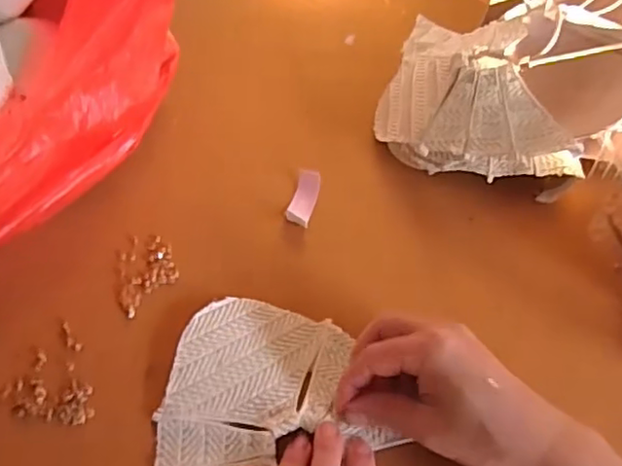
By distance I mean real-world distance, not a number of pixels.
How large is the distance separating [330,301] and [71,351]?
7.05 inches

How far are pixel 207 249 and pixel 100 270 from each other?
0.255 feet

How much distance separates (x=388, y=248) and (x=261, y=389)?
146 millimetres

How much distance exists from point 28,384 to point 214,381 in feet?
0.39

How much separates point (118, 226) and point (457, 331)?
0.862ft

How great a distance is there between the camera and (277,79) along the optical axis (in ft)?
1.87

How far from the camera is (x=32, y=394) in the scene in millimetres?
392

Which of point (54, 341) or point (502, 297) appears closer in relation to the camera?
point (54, 341)

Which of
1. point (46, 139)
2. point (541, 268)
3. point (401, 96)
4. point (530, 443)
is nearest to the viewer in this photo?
point (530, 443)

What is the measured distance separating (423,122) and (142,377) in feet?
0.92

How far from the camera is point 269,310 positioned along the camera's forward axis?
433mm

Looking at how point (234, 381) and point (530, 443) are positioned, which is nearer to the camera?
point (530, 443)

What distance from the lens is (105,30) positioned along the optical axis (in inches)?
16.46

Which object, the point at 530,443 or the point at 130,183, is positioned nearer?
the point at 530,443

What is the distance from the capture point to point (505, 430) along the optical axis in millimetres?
329

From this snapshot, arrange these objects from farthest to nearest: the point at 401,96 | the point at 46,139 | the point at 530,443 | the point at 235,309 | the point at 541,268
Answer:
1. the point at 401,96
2. the point at 541,268
3. the point at 235,309
4. the point at 46,139
5. the point at 530,443

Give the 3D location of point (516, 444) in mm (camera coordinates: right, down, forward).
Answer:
(106, 109, 328)

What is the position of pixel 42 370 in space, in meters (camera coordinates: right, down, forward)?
(-0.174, 0.088, 0.401)

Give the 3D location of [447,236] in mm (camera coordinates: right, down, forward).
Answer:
(106, 3, 481)

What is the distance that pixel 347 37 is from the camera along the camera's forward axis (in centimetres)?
61.6

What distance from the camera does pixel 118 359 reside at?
0.41 metres

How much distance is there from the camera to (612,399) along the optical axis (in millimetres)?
412

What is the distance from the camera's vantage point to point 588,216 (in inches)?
19.63
